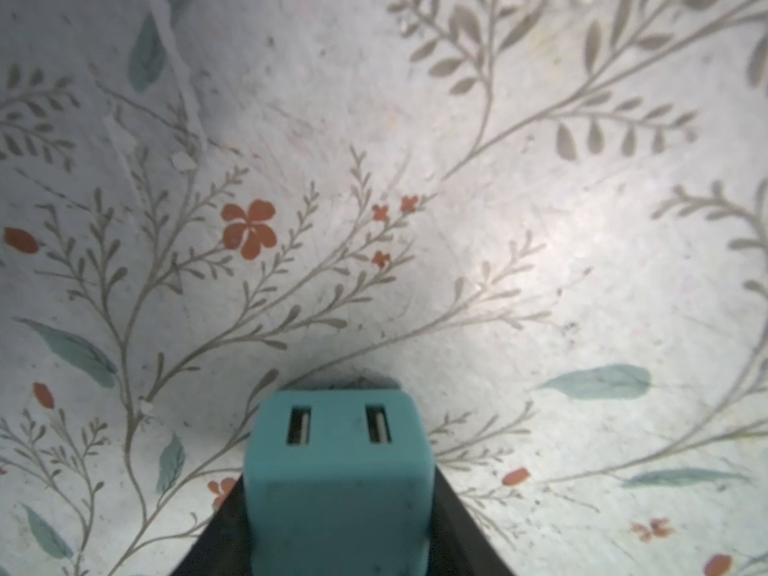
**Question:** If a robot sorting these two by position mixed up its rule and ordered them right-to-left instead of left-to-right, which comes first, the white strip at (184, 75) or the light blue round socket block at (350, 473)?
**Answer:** the light blue round socket block

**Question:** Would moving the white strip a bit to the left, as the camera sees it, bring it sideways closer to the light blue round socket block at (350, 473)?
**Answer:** no

